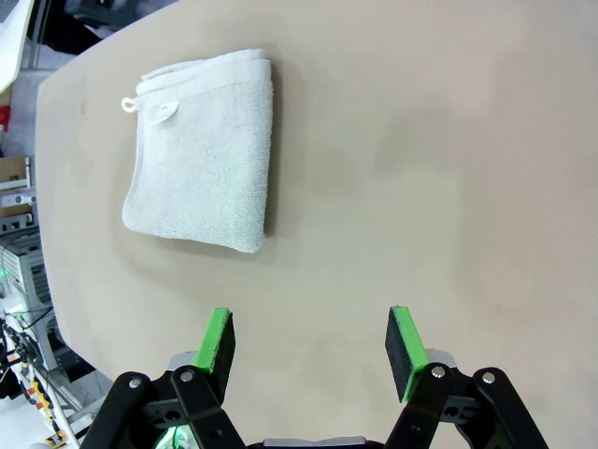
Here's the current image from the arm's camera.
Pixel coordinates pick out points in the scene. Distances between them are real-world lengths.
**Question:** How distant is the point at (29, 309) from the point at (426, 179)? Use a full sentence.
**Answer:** Taking depth into account, the point at (426, 179) and the point at (29, 309) are 1685 mm apart.

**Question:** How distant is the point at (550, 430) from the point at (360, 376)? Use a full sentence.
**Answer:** Taking depth into account, the point at (360, 376) and the point at (550, 430) are 203 mm apart.

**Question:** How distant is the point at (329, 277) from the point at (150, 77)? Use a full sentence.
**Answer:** Taking depth into account, the point at (150, 77) and the point at (329, 277) are 297 mm apart.

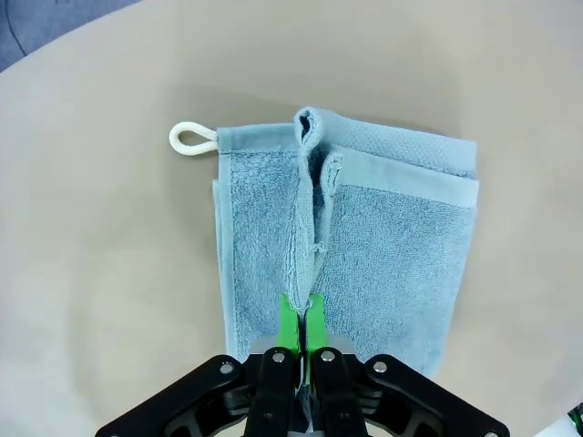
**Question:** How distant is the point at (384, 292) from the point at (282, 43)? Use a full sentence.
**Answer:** Taking depth into account, the point at (282, 43) and the point at (384, 292) are 172 mm apart.

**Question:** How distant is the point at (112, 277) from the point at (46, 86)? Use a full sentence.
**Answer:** Taking depth into account, the point at (46, 86) and the point at (112, 277) are 153 mm apart.

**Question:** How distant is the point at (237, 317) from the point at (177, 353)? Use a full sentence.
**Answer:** Taking depth into account, the point at (177, 353) and the point at (237, 317) are 69 mm apart.

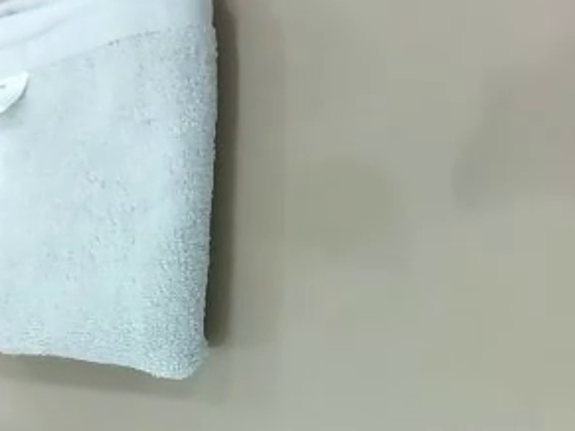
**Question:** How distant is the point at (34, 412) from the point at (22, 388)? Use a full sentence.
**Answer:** Taking depth into account, the point at (22, 388) and the point at (34, 412) are 15 mm apart.

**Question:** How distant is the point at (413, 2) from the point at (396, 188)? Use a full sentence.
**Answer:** Taking depth into account, the point at (396, 188) and the point at (413, 2) are 74 mm apart.

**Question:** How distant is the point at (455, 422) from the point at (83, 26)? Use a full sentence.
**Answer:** Taking depth into account, the point at (83, 26) and the point at (455, 422) are 237 mm apart.

